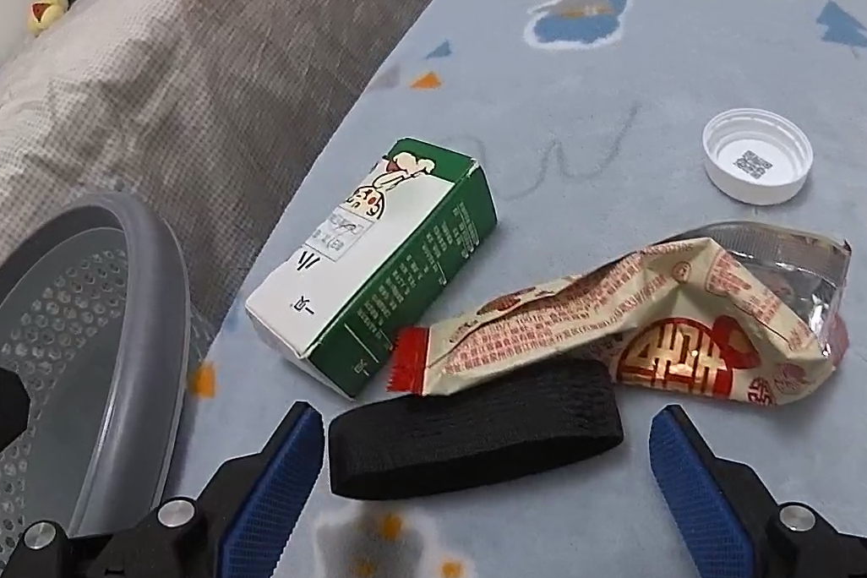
Operator: Give a pixel on a green-and-white carton, and its distance along the optical axis in centimeters.
Robot: (373, 264), 14.2 cm
Operator: Point to the white cap, then give the depth in centimeters.
Robot: (758, 155), 16.7 cm
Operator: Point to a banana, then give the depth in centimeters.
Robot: Banana not visible
Operator: Point to the bin.
Robot: (149, 302)
Operator: Give a pixel on a crumpled snack wrapper, and its distance along the optical axis in centimeters.
Robot: (665, 331), 12.7 cm
